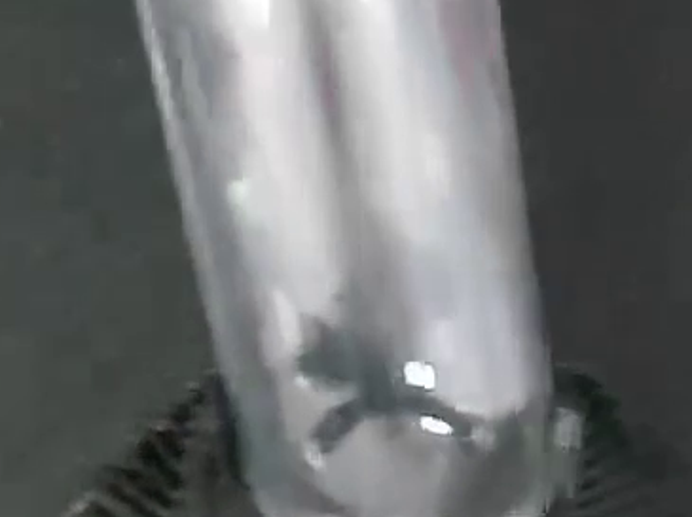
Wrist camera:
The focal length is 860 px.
Need depth of the spot at pixel [31, 514] from the camera.
1. 158mm 2. 86mm
Answer: 1
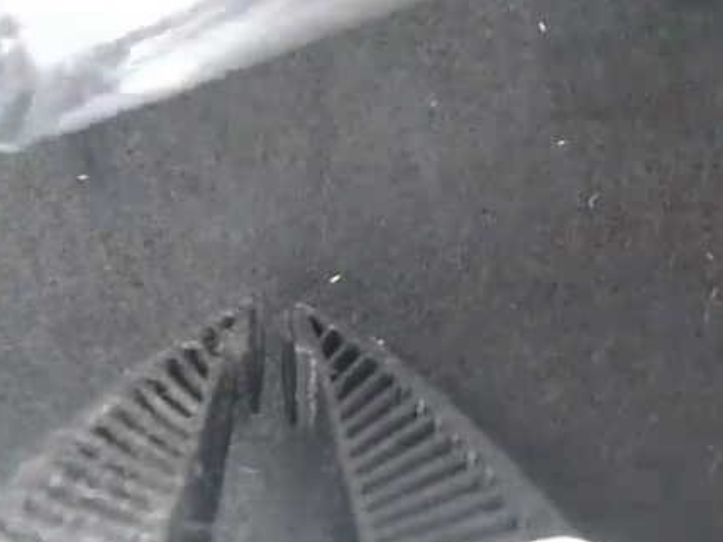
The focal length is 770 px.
Need depth of the spot at pixel [480, 197] from the camera.
1. 72mm 2. 37mm 3. 142mm 4. 19mm
Answer: 3
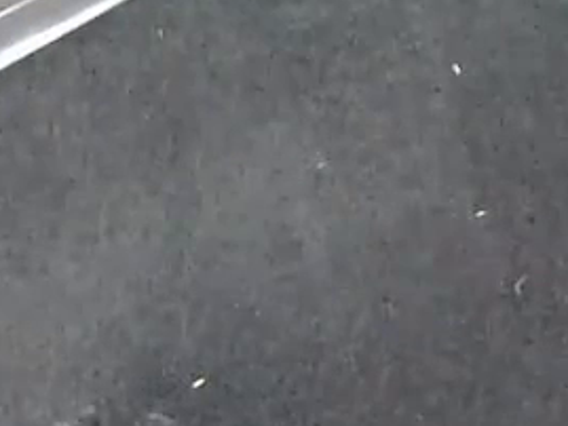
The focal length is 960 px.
Need depth of the spot at pixel [334, 266] from the camera.
1. 142mm 2. 52mm 3. 235mm 4. 86mm
Answer: 1
